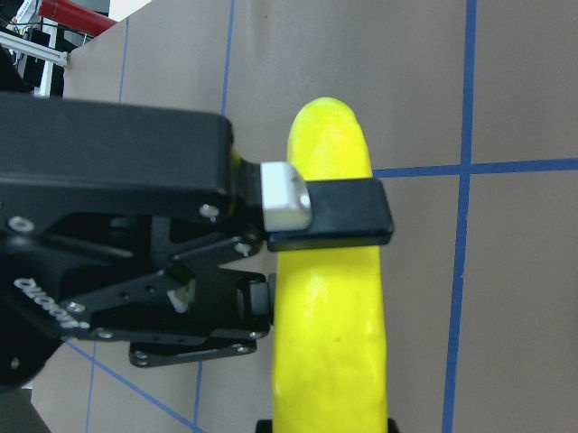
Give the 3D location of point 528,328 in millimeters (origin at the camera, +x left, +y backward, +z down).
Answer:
(-206, -357, 98)

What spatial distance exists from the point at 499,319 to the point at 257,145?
0.394 m

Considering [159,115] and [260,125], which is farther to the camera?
[260,125]

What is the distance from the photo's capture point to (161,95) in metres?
0.832

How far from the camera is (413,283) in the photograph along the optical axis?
0.434 meters

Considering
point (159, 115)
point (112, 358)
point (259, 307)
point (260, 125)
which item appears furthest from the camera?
point (112, 358)

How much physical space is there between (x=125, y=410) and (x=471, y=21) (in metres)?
0.874

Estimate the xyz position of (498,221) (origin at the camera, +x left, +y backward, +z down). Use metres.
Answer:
(-0.192, -0.382, 0.006)

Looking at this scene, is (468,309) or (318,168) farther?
(468,309)

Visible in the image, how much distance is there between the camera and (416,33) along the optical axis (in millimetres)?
454

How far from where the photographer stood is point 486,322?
38.2cm

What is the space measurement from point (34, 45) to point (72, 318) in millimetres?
1343

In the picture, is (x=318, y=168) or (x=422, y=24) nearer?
(x=318, y=168)

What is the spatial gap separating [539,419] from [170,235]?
363 millimetres

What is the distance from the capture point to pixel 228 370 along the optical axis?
0.623m

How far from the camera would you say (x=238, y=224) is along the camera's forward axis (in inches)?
5.23

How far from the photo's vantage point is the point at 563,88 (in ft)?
1.164

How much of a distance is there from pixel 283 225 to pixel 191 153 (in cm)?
3.7

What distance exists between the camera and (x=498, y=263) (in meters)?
0.379

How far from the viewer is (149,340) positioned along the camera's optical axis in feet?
0.607

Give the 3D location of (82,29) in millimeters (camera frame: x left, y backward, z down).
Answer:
(572, -1150, -515)

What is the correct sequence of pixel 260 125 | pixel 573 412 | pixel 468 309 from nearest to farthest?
pixel 573 412, pixel 468 309, pixel 260 125
